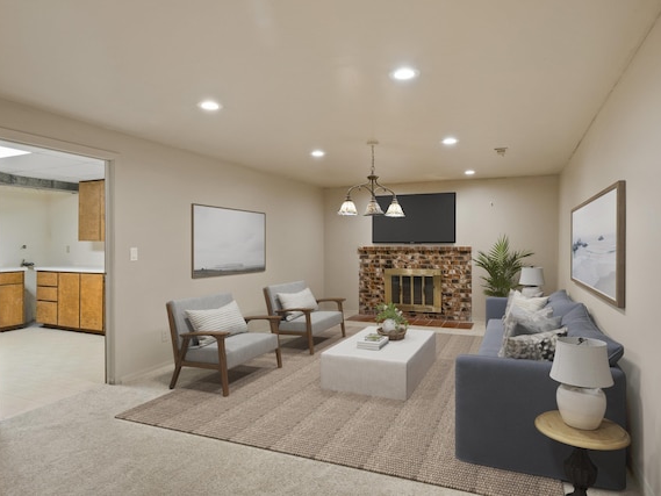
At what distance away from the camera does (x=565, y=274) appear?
19.9 ft

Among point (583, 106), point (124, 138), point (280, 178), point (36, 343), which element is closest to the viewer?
point (583, 106)

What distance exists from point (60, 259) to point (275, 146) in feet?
16.4

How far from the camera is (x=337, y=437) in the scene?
10.1ft

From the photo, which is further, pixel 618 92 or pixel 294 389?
pixel 294 389

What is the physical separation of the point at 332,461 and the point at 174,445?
3.44 ft

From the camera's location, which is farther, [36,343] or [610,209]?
[36,343]

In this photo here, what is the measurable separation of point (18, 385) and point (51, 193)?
449cm

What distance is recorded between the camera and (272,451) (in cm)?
288

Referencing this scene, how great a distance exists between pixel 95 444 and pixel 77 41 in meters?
2.46

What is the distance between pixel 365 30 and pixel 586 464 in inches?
93.6

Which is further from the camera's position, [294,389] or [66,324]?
[66,324]

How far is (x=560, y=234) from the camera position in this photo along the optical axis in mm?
6751

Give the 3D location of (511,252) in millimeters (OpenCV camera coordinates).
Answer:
(2910, 75, 7348)

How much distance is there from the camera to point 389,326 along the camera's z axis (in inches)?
184

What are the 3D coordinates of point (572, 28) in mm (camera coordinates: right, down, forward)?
(1225, -1113, 2320)

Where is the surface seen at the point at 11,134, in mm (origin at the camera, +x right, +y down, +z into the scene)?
(-2394, -853, 3423)

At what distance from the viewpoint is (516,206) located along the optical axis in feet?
24.0

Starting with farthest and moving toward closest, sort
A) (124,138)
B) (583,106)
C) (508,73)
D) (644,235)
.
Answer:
1. (124,138)
2. (583,106)
3. (508,73)
4. (644,235)

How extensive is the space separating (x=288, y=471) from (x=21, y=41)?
2.78 m

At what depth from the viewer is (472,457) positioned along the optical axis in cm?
270

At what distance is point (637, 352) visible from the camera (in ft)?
8.29

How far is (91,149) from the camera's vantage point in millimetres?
4036
